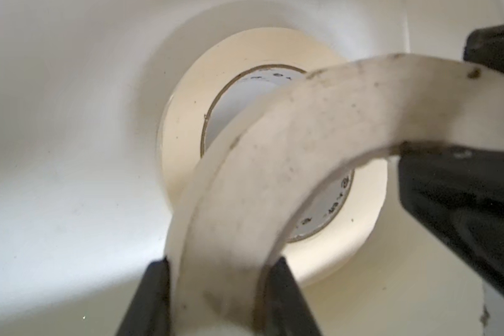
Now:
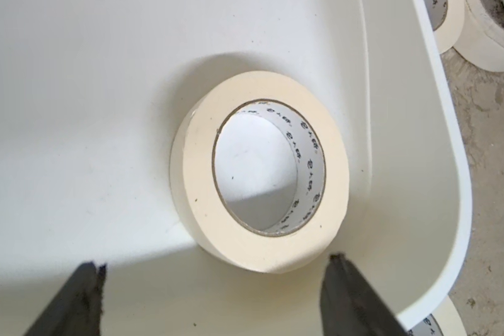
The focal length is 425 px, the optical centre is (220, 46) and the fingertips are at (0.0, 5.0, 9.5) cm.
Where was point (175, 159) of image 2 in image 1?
[160, 153]
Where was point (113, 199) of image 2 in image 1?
[89, 210]
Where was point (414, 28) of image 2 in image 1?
out of view
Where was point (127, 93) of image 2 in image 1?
[95, 79]
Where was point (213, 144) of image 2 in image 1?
[200, 133]
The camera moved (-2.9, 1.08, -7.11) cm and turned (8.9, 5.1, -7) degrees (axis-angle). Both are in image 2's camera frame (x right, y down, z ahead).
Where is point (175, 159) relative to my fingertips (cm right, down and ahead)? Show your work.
Same point in image 1: (160, 153)
Lens distortion: small
Corrected for the turn = (160, 153) rotated by (-8.9, -5.1, 7) degrees = (99, 218)
Disparity in x = 99 - 175 = -76 px
Pixels from centre = 99 - 220 = -121 px
Depth = (focal length * move right - pixels from centre * move ahead) / disparity = (425 * (-2.9) - (-121) * (-7.11)) / (-76) = (-1232.5 - 860.31) / (-76) = -2092.81 / (-76) = 27.5 cm
Right of the camera: about -3.0 cm
Down from the camera: about 6.8 cm
From the fingertips = (right, down, depth) - fingertips = (-3.0, 6.8, 27.5) - (0.0, 5.0, 9.5) = (-3.0, 1.8, 18.0) cm
Between the fingers? no
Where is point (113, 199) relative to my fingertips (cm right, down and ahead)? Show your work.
Same point in image 1: (89, 210)
Lens distortion: small
Corrected for the turn = (89, 210) rotated by (-8.9, -5.1, 7) degrees = (9, 277)
Disparity in x = 9 - 113 = -104 px
Pixels from centre = 9 - 220 = -211 px
Depth = (focal length * move right - pixels from centre * move ahead) / disparity = (425 * (-2.9) - (-211) * (-7.11)) / (-104) = (-1232.5 - 1500.21) / (-104) = -2732.71 / (-104) = 26.3 cm
Right of the camera: about -6.6 cm
Down from the camera: about 8.8 cm
From the fingertips = (right, down, depth) - fingertips = (-6.6, 8.8, 26.3) - (0.0, 5.0, 9.5) = (-6.6, 3.8, 16.8) cm
Between the fingers? no
